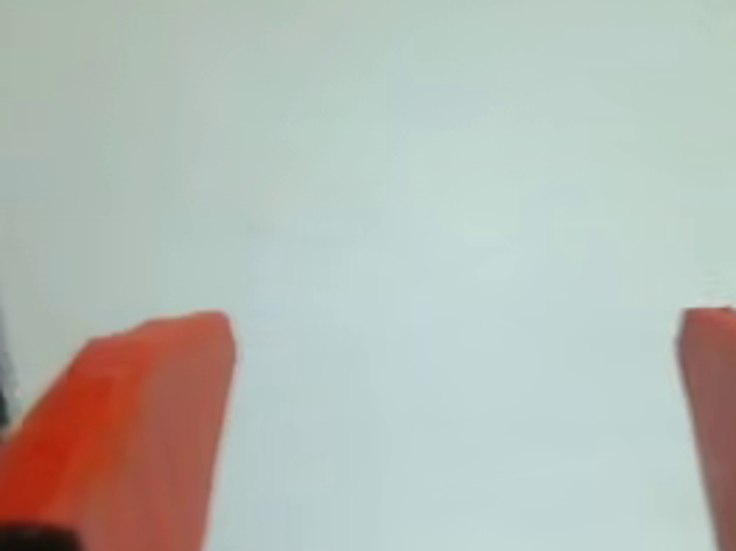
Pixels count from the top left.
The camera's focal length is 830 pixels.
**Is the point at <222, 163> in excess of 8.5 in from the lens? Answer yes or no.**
Yes

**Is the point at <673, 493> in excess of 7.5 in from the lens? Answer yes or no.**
Yes

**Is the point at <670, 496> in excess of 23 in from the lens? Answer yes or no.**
No

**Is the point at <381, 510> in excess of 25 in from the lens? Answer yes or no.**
No

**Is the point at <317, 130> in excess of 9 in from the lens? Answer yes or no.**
Yes

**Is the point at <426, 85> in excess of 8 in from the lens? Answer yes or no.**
Yes

